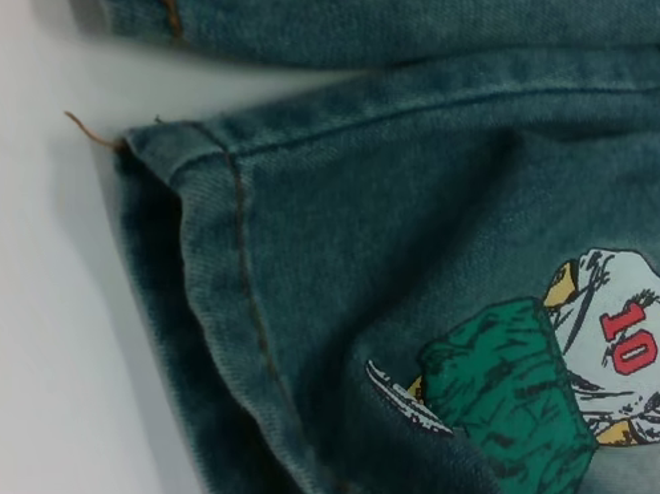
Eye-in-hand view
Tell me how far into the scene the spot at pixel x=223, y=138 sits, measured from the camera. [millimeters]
roughly 174 mm
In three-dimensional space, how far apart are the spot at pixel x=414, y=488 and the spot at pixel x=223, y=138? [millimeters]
roughly 85 mm
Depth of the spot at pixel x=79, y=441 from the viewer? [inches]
roughly 6.1 in
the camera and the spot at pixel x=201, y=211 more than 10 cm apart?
yes
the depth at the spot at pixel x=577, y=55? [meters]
roughly 0.252 m
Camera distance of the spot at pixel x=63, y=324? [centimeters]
roughly 15.9 cm
